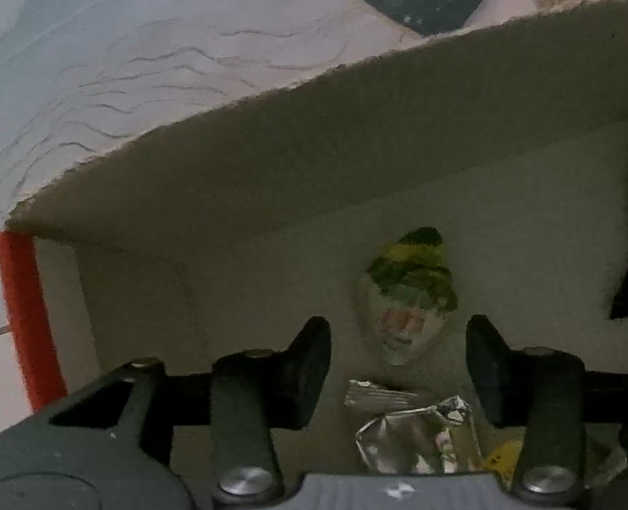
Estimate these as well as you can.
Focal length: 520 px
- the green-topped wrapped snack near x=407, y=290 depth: 0.179 m
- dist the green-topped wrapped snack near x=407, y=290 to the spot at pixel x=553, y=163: 0.078 m
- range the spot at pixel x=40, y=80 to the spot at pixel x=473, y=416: 0.266 m
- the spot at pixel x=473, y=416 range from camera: 0.186 m
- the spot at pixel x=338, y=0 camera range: 0.211 m
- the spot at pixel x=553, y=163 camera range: 0.186 m
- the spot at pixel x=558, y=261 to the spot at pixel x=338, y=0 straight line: 0.148 m
